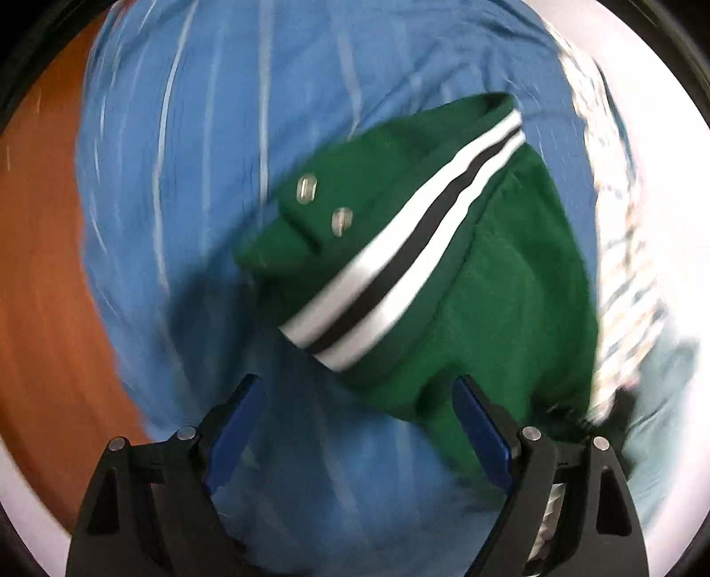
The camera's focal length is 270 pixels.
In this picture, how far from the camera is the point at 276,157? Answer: 14.6 cm
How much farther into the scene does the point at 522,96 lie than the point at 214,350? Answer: 10.1 cm
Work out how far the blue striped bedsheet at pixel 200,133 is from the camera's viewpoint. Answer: 12.7 cm
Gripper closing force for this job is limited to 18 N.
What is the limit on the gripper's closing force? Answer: 18 N
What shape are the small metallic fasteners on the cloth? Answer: Round
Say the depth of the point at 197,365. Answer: 13.8 cm
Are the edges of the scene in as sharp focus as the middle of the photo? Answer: No, the image looks soft and blurry, especially toward the edges.
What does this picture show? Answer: A crumpled green garment with a striped band lies on blue striped fabric, with a dark two-fingered gripper reaching in from the bottom.
